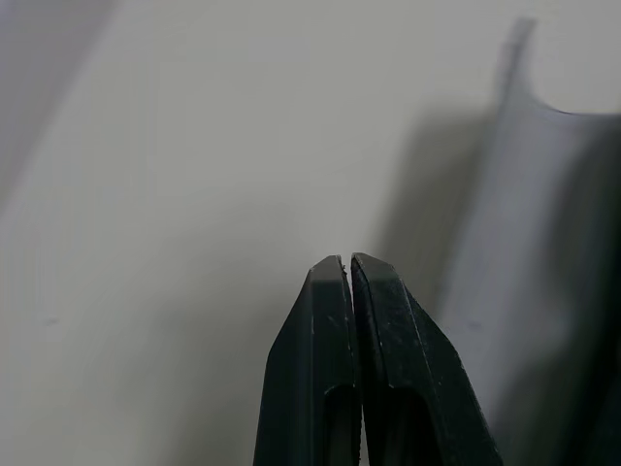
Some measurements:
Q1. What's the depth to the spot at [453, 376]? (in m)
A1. 0.06

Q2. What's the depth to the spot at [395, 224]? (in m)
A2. 0.15

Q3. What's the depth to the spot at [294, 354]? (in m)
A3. 0.06

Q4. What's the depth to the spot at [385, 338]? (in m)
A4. 0.06

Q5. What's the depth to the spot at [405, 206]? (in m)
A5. 0.15

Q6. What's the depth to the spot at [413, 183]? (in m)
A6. 0.15

